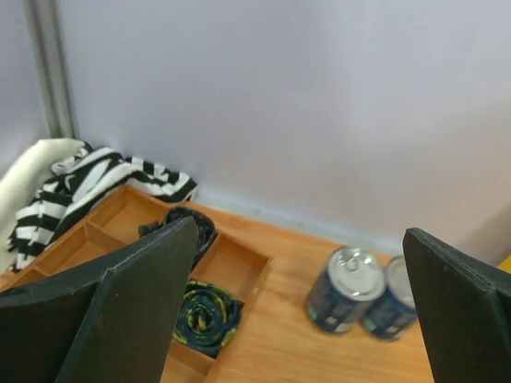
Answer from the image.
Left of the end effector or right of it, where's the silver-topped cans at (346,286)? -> Right.
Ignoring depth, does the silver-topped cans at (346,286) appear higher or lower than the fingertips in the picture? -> Lower.
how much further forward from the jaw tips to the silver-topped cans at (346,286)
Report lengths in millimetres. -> 123 millimetres.
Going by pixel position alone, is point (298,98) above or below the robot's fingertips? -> Above.
